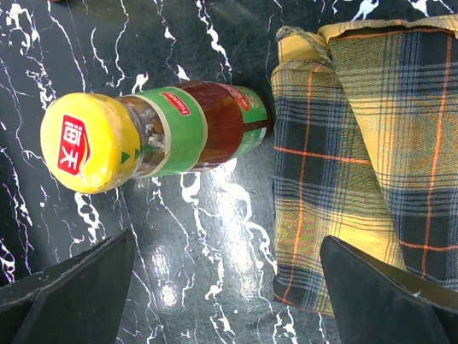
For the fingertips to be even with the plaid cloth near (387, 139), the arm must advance 3.1 in.
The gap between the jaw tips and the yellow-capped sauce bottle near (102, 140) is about 2.8 in.
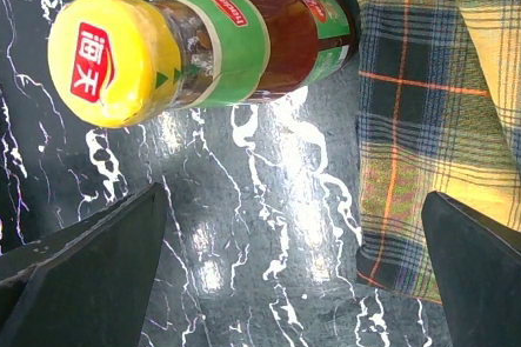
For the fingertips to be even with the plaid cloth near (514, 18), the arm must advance 3.6 in.
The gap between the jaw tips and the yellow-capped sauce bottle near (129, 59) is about 2.7 in.
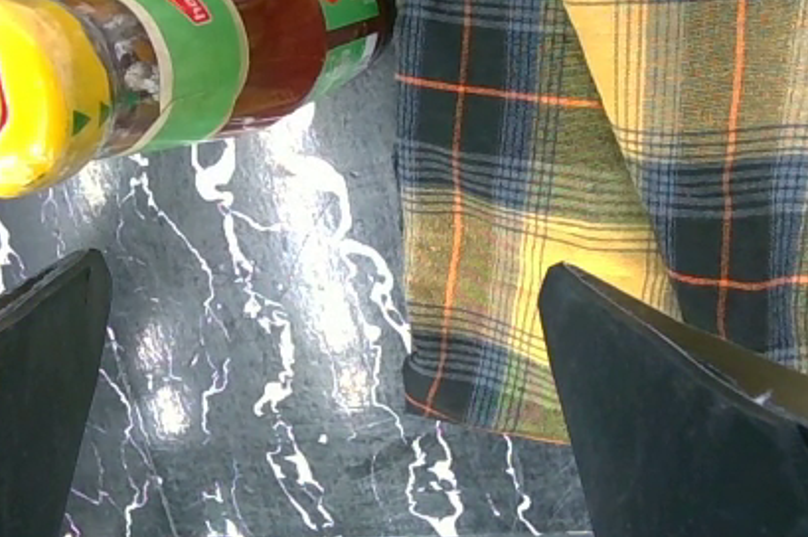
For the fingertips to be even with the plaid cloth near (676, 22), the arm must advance 3.6 in.
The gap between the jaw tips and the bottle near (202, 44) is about 2.1 in.
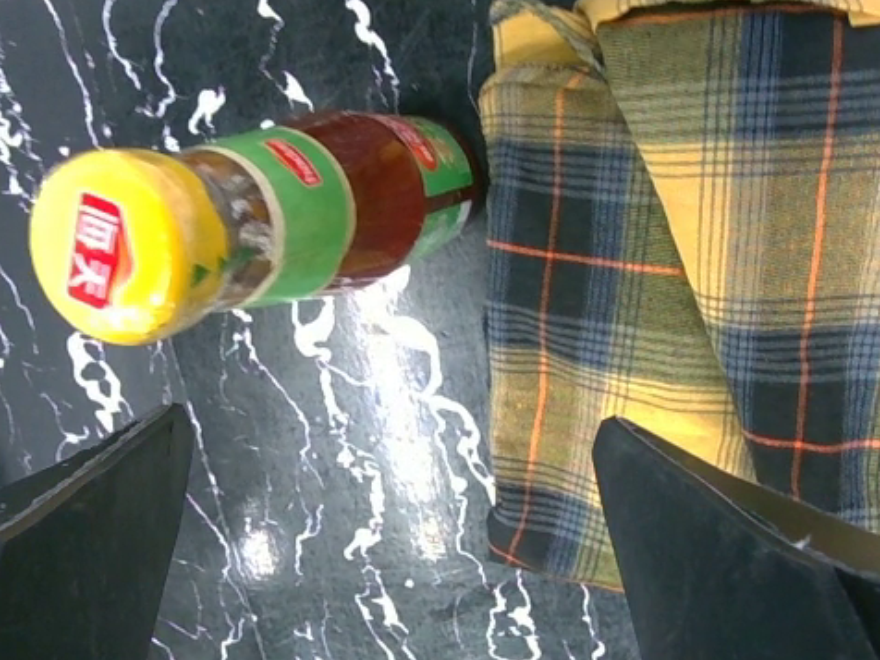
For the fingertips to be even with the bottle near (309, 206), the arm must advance 1.5 in.
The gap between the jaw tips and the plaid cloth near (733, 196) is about 5.4 in.
